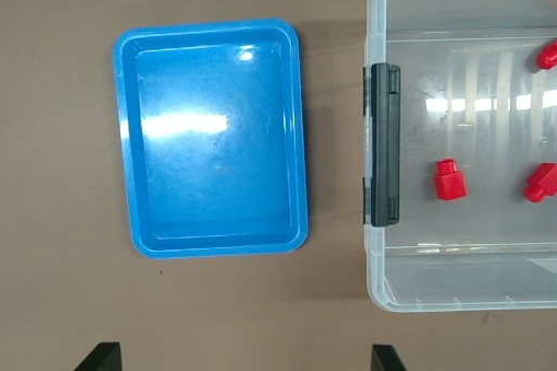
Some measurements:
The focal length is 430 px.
The blue tray seen at 127,139 stays where it is. Does the red block seen at 450,180 need to be moved left or right to reach it?
Answer: Left
is the blue tray seen at 127,139 too wide for a gripper opening of 4.6 in? (Y/N)
Answer: Y
